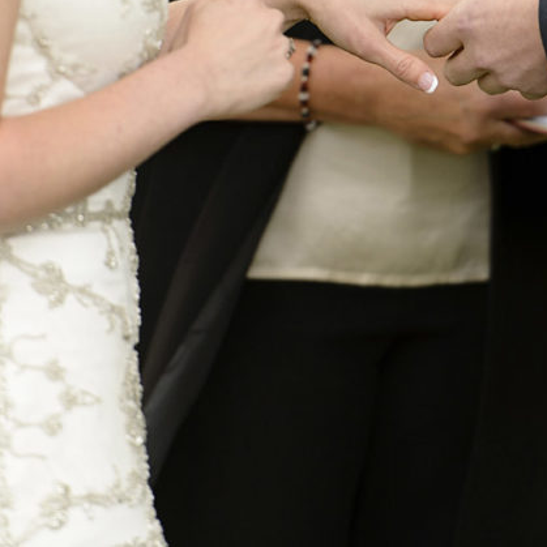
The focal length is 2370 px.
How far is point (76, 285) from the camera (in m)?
1.438
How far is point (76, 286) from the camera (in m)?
1.438
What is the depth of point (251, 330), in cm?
186.6
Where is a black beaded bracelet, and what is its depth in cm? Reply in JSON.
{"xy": [304, 88], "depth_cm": 184.5}
